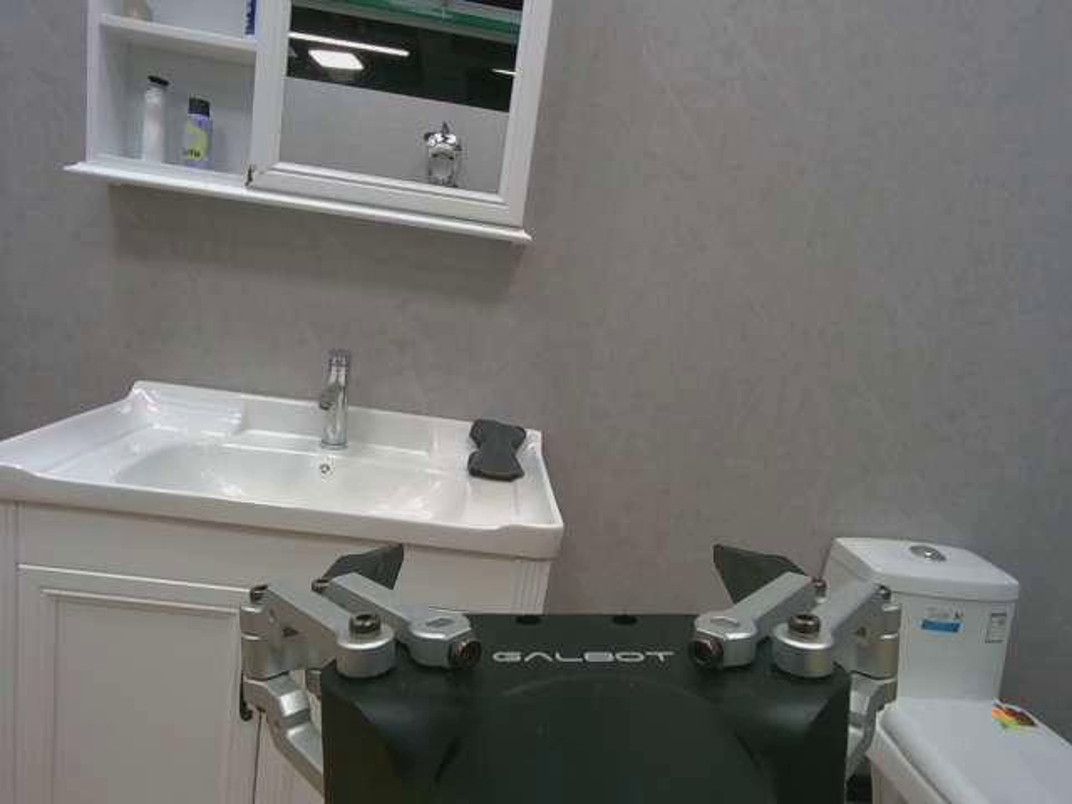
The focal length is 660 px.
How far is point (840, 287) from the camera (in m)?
1.343
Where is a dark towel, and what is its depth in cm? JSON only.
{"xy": [496, 449], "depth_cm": 123.5}
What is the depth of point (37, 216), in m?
1.215
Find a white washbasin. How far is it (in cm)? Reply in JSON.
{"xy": [101, 439], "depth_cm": 108.3}
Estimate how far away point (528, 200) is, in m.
1.263
